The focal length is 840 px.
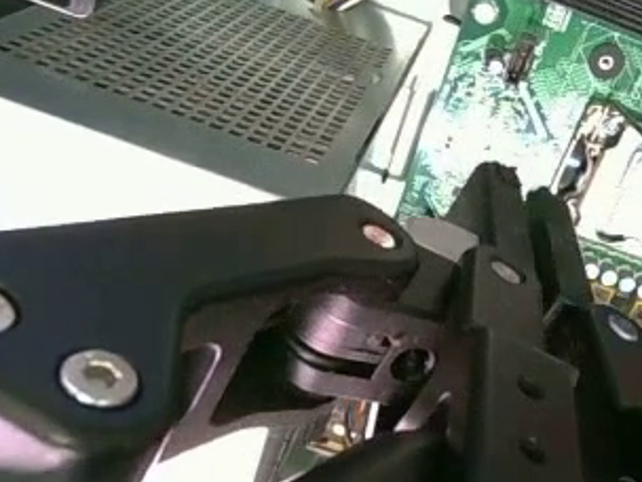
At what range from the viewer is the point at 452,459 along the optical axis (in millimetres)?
83

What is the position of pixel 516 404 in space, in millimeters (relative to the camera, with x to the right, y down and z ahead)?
(21, 18, 88)

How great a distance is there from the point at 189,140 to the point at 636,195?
0.18 meters

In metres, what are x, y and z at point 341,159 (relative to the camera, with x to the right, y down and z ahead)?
(0.005, -0.017, 0.183)

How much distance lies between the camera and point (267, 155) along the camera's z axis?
0.579 feet

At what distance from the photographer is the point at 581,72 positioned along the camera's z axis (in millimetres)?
275

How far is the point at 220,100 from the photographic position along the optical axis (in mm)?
194

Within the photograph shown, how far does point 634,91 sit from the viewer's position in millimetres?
272

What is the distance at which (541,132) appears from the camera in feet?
0.94

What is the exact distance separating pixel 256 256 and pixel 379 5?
0.693 feet

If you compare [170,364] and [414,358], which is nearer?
[170,364]

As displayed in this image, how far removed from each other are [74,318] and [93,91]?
0.11 m

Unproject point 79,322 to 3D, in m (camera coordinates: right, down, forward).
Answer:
(-0.021, 0.007, 0.079)

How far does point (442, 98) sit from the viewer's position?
29.2cm

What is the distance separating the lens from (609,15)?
0.858ft

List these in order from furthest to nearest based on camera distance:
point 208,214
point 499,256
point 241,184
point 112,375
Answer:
1. point 241,184
2. point 499,256
3. point 208,214
4. point 112,375

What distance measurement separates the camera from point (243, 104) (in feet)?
0.64

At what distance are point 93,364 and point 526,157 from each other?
0.24 metres

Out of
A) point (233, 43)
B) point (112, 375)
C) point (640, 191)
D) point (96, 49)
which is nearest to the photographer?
point (112, 375)

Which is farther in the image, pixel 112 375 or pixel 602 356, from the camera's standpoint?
pixel 602 356

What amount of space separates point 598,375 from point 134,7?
0.543 ft

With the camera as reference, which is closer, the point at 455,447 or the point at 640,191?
the point at 455,447

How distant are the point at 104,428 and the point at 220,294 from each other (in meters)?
0.02
